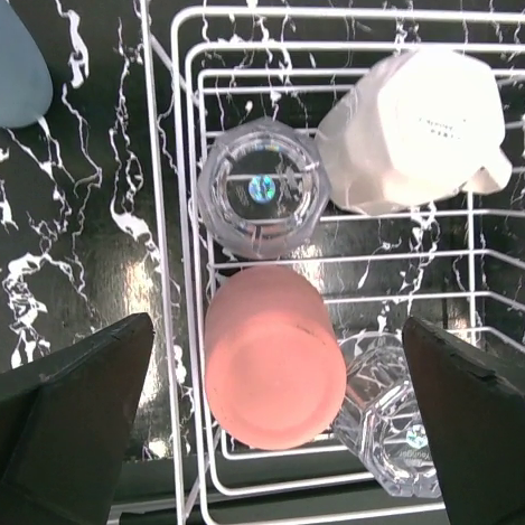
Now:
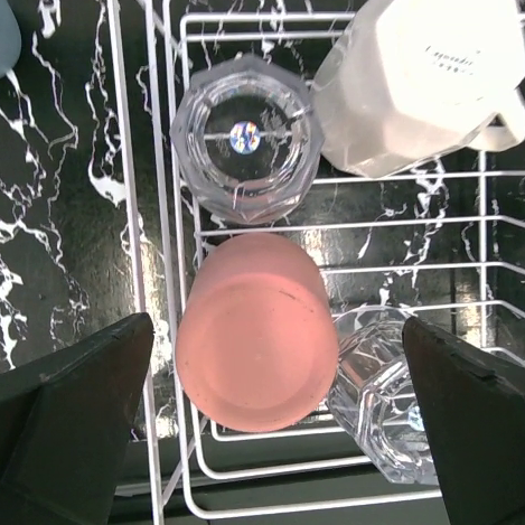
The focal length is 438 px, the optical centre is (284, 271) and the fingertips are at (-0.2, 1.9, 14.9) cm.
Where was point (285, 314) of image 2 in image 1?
[300, 346]
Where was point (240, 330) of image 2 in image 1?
[260, 360]
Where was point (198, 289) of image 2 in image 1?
[217, 319]
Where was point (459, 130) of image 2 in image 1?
[449, 184]
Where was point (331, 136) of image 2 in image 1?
[334, 178]
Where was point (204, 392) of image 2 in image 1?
[230, 415]
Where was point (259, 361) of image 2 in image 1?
[277, 386]
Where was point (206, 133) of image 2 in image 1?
[228, 184]
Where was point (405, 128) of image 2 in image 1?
[403, 182]
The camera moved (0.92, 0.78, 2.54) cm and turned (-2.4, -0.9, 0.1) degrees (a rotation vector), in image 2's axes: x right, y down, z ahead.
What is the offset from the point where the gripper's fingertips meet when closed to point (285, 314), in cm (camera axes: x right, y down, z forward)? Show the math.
Same point in image 1: (300, 346)
Lens distortion: small
Without the rotation = (300, 346) rotated by (2.4, 0.9, -0.1) degrees = (307, 327)
Parallax in x = 307 - 285 = 22 px
Pixels from centre = 307 - 284 = 23 px
Depth = (focal length * move right - pixels from centre * move ahead) / parallax = (438 * 0.92 - 23 * 2.54) / 22 = (402.96 - 58.42) / 22 = 344.54 / 22 = 15.7 cm
Right of the camera = (x - centre x) * depth / focal length = (285 - 284) * 15.7 / 438 = 0.0 cm
Down from the camera = (y - centre y) * depth / focal length = (314 - 271) * 15.7 / 438 = 1.5 cm
Offset = (right, down, depth) - fingertips = (0.0, 1.5, 15.7) - (-0.2, 1.9, 14.9) = (0.2, -0.4, 0.8) cm
Would the fingertips close on that exact spot? maybe
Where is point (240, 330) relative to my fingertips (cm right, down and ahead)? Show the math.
Same point in image 1: (260, 360)
Lens distortion: small
Without the rotation = (260, 360) rotated by (2.4, 0.9, -0.1) degrees = (267, 341)
Parallax in x = 267 - 240 = 27 px
Pixels from centre = 267 - 284 = -17 px
Depth = (focal length * move right - pixels from centre * move ahead) / parallax = (438 * 0.92 - (-17) * 2.54) / 27 = (402.96 - (-43.18)) / 27 = 446.14 / 27 = 16.5 cm
Right of the camera = (x - centre x) * depth / focal length = (240 - 284) * 16.5 / 438 = -1.7 cm
Down from the camera = (y - centre y) * depth / focal length = (330 - 271) * 16.5 / 438 = 2.2 cm
Offset = (right, down, depth) - fingertips = (-1.7, 2.2, 16.5) - (-0.2, 1.9, 14.9) = (-1.5, 0.3, 1.6) cm
Would the fingertips close on that exact spot? maybe
